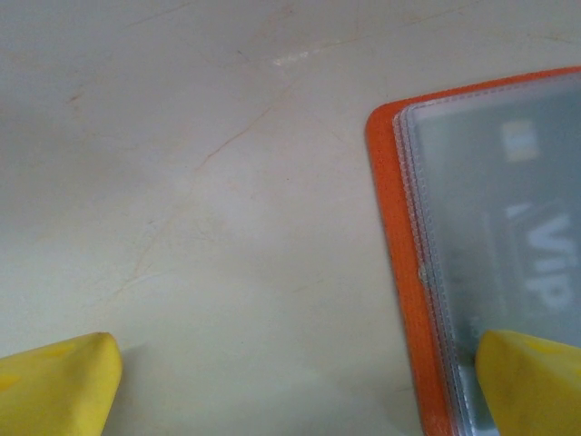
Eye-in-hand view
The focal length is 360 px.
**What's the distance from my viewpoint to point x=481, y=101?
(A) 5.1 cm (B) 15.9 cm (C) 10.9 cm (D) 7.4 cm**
C

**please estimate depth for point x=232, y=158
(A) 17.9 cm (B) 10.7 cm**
B

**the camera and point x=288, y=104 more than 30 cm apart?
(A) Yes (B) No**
B

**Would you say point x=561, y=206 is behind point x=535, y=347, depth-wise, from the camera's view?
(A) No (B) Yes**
B

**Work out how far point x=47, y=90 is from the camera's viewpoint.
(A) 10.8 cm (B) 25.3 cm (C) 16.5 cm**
A

